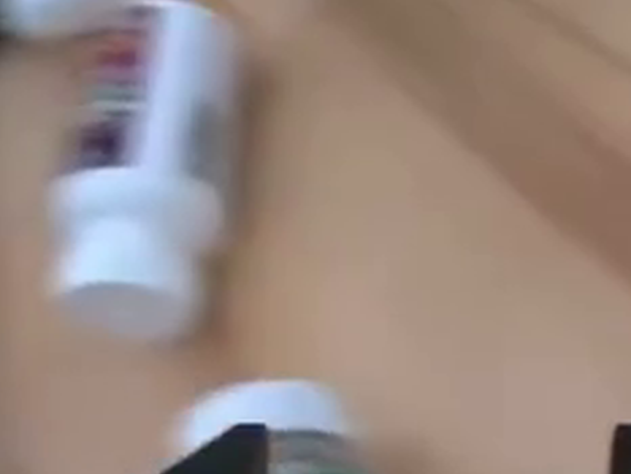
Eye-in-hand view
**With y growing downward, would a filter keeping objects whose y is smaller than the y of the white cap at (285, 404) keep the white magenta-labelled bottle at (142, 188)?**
yes

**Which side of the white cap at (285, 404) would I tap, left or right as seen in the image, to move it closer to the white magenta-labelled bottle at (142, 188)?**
right

